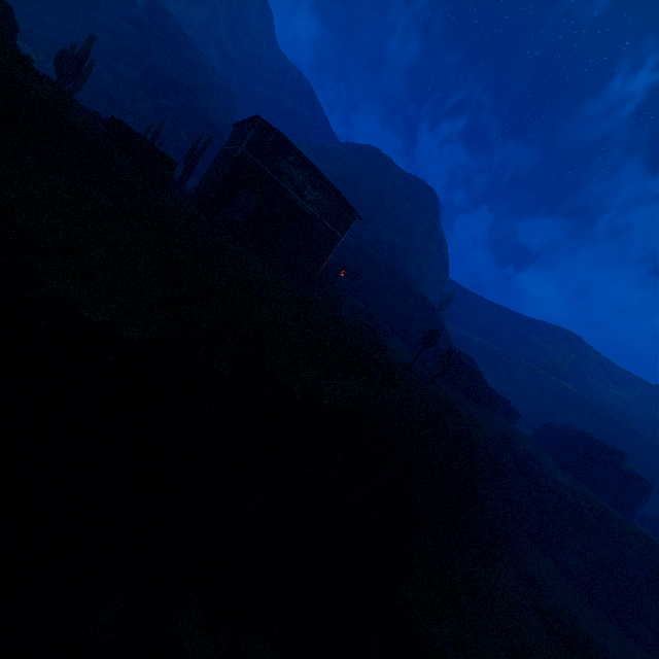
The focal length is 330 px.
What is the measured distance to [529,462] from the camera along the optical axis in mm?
29234

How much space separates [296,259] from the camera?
1036 inches

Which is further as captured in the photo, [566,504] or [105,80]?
[105,80]

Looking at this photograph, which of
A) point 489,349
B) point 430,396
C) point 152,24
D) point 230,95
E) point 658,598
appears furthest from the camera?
point 489,349

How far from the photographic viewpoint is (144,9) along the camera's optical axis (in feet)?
156

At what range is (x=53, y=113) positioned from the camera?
1245 centimetres

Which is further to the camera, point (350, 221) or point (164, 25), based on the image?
point (164, 25)

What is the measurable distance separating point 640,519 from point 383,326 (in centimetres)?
3848

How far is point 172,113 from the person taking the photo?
42.6 m

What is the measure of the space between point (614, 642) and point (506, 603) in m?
11.5

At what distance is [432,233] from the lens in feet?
210

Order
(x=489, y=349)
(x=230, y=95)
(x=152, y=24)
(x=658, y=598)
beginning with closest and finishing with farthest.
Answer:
(x=658, y=598)
(x=152, y=24)
(x=230, y=95)
(x=489, y=349)

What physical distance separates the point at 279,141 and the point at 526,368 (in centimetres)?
6459

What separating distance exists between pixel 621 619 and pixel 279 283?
2998 cm

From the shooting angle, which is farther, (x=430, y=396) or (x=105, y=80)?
(x=105, y=80)

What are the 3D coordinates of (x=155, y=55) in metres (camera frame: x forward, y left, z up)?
(43.75, 23.04, 36.44)

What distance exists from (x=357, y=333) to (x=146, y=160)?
1500 centimetres

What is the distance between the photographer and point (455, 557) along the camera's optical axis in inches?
560

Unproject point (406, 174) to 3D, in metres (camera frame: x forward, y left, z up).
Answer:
(68.19, -15.87, 32.07)

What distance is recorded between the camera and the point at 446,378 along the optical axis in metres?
34.0

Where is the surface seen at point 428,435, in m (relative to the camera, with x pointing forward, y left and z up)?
(16.88, -5.09, -5.41)

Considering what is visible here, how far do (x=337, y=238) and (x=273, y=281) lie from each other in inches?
425

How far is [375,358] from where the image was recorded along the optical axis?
1788cm
